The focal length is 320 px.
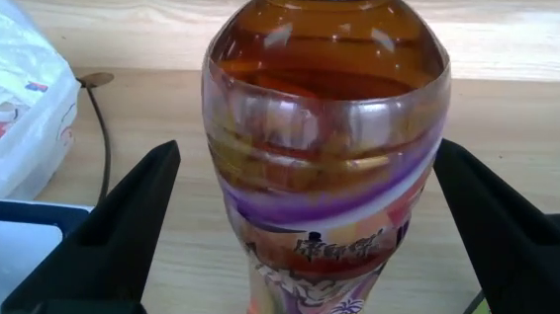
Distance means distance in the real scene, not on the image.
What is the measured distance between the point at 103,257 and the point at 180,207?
0.680ft

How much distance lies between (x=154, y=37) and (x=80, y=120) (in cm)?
15.4

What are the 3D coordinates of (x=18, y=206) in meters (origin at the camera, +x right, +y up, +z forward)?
(-0.153, -0.029, 0.188)

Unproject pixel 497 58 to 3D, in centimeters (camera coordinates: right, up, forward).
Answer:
(27.8, 12.6, 41.1)

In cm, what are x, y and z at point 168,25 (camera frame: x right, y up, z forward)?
(-14.9, 17.6, 43.2)

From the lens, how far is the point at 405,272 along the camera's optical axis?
0.223 meters

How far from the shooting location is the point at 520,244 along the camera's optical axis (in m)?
0.077

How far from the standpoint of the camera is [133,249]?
0.083m

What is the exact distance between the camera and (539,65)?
0.411m

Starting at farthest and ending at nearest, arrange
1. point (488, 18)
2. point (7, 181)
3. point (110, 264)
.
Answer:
point (488, 18) > point (7, 181) > point (110, 264)

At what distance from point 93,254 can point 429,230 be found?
0.241 m

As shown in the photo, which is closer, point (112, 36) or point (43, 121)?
point (43, 121)

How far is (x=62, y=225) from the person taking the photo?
0.581ft

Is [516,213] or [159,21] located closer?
[516,213]

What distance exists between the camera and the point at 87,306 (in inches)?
2.35

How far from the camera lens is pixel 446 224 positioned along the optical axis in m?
0.253

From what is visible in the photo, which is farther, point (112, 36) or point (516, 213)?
point (112, 36)

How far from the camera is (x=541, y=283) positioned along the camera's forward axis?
69 millimetres

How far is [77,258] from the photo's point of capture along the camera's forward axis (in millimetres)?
71

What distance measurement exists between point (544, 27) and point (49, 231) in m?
0.522

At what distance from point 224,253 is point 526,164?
295mm

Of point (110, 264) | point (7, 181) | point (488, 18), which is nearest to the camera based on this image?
point (110, 264)

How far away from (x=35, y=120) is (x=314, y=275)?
0.870 ft
